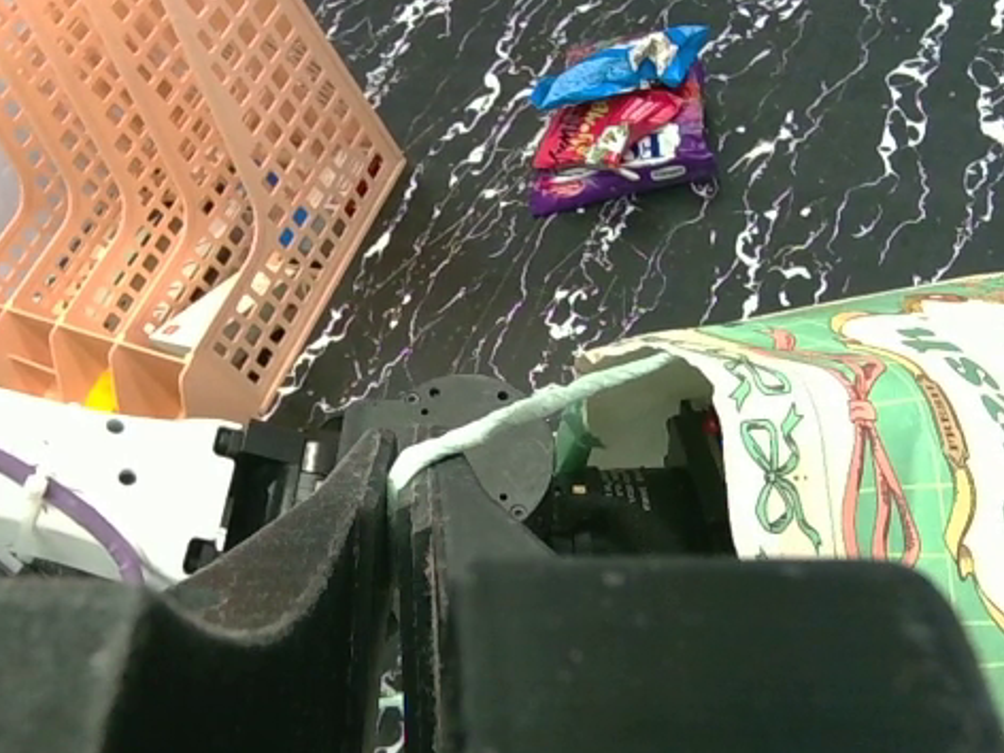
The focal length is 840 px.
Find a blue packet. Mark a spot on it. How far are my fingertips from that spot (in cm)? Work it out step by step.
Where the fingertips would meet: pixel (402, 440), depth ≈ 14.9 cm
Blue packet: pixel (656, 60), depth ≈ 55.6 cm
Forward = object depth − fingertip depth = 55.6 − 14.9 = 40.7 cm
Right of the fingertips ≈ 14.7 cm
Down from the fingertips ≈ -20.7 cm
Distance = √(forward² + right² + down²) = √(40.7² + 14.7² + (-20.7)²) = 48.0 cm
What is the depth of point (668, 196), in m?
0.587
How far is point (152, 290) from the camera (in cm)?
64.1
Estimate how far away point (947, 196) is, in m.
0.501
